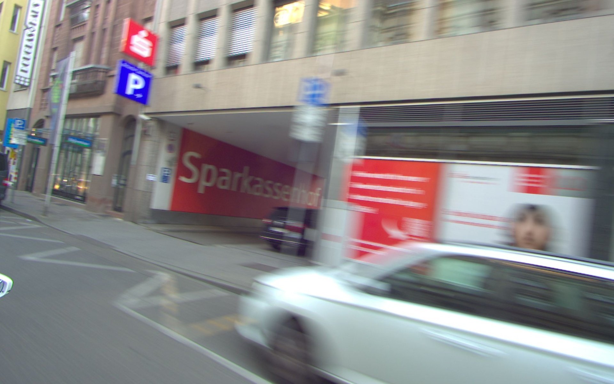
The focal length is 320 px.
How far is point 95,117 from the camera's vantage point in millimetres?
14453

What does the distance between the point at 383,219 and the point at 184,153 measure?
9.80m

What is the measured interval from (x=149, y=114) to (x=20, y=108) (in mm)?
13824

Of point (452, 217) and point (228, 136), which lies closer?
point (452, 217)

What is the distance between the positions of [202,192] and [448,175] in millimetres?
11228

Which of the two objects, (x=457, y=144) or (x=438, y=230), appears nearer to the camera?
(x=438, y=230)

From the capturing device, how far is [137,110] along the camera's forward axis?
1293 cm

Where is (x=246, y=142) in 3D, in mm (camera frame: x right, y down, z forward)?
(-2854, -2570, 14557)

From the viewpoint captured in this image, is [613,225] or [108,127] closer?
[613,225]

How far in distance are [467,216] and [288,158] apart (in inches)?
466

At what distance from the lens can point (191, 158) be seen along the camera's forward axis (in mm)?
13947

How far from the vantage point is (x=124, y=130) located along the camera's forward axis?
13.6 metres

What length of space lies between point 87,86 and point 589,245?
18794 mm

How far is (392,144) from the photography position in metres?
9.55

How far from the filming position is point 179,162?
44.1ft

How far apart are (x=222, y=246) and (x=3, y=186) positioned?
27.0 feet

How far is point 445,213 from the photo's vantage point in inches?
261

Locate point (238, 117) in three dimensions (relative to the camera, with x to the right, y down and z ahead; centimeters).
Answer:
(-232, -264, 1045)

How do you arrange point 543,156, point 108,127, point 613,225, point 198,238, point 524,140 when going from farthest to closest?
point 108,127, point 198,238, point 543,156, point 524,140, point 613,225

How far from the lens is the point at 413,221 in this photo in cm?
694

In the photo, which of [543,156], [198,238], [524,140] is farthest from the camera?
[198,238]

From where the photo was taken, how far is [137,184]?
12529mm

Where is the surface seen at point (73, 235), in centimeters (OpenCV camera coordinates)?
(-660, 93, 885)
